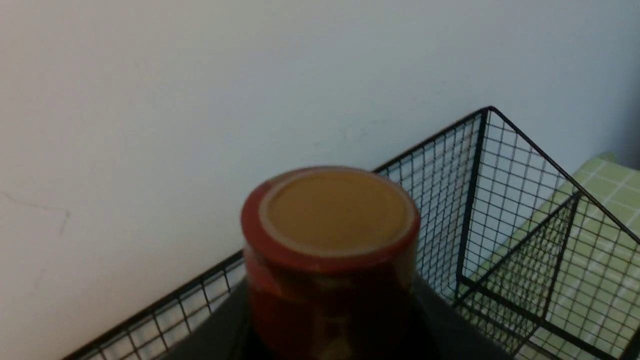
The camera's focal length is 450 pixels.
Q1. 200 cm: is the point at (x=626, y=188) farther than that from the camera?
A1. no

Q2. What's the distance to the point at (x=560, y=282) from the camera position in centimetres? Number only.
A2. 59.0

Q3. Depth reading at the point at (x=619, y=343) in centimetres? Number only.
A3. 50.7

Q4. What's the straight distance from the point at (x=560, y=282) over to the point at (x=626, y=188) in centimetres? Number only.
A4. 24.0

